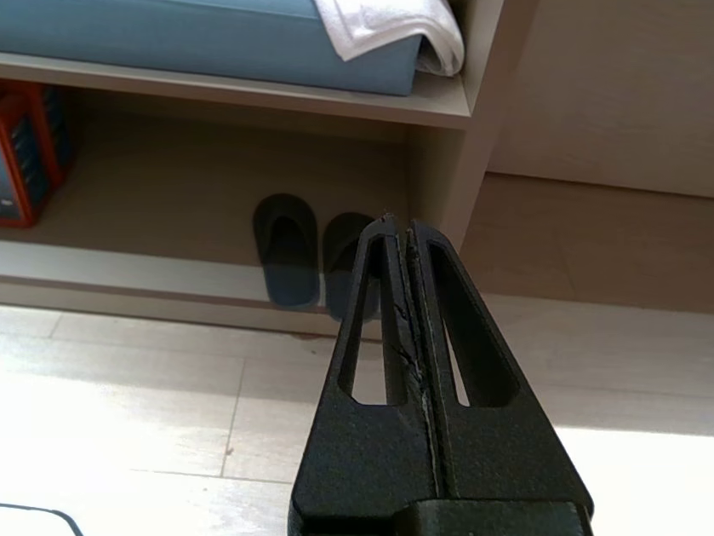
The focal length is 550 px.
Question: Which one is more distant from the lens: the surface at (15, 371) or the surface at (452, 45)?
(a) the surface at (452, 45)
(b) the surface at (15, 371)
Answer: (b) the surface at (15, 371)

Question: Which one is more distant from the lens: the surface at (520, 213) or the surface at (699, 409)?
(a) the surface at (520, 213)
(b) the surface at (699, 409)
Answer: (a) the surface at (520, 213)

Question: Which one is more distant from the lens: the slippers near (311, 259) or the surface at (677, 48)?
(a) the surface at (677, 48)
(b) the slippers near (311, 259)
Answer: (a) the surface at (677, 48)

